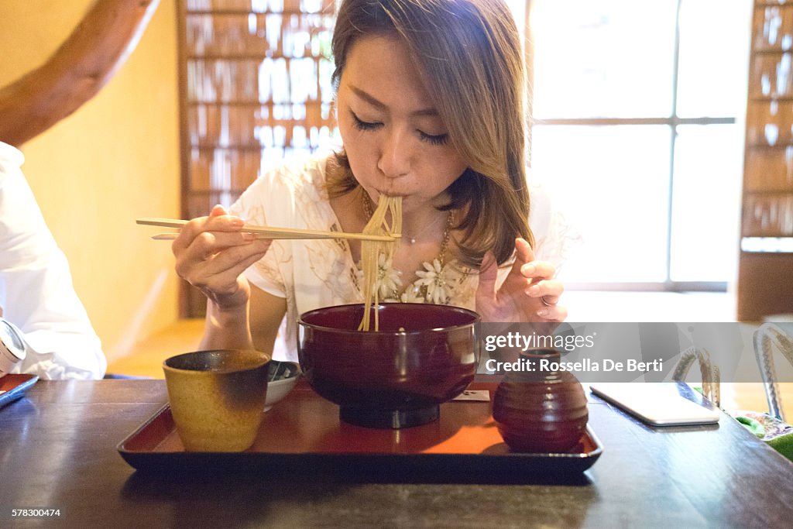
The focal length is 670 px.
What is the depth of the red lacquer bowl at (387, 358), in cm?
79.1
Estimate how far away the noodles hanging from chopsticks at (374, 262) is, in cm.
112.8
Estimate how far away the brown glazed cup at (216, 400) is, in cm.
72.3
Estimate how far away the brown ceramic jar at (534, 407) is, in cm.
72.8
